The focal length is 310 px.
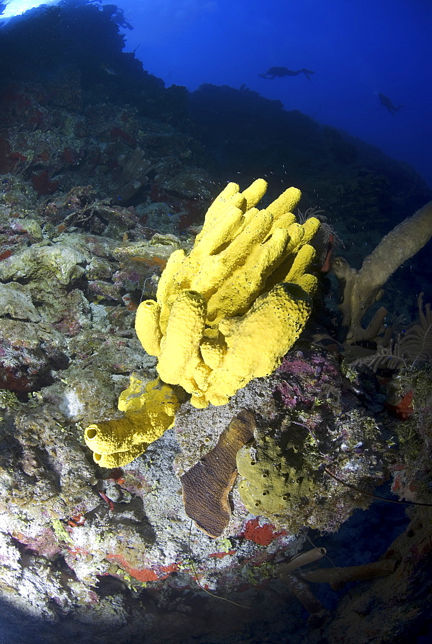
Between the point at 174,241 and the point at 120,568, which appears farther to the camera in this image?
the point at 174,241

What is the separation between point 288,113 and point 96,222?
936 inches

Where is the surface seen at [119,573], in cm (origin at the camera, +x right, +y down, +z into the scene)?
(-101, 263, 322)

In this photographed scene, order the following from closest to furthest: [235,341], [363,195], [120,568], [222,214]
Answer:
[235,341]
[222,214]
[120,568]
[363,195]

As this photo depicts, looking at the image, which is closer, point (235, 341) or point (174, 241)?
point (235, 341)

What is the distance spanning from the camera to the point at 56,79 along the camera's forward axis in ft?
43.7

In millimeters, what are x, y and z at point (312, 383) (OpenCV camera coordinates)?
(694, 443, 2213)

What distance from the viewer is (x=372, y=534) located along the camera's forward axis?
3.76 m

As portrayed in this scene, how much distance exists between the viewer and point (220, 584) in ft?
10.2

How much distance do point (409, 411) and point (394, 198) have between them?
48.0 feet

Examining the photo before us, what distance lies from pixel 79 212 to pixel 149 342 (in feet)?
16.9

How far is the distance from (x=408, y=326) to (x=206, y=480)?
8.63ft

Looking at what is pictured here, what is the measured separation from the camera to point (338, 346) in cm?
269

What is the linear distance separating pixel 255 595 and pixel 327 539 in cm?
101

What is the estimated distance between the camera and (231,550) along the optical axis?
278cm

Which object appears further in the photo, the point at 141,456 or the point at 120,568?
the point at 120,568

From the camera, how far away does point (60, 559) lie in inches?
127

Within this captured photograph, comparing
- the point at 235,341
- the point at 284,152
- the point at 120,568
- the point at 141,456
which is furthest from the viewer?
the point at 284,152

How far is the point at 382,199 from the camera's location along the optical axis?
11.1 metres

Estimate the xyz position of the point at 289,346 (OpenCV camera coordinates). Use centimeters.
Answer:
(36, 12, 148)

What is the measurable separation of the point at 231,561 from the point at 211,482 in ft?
4.08

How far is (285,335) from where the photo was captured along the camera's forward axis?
1.41 m

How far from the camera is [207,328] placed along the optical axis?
5.56ft
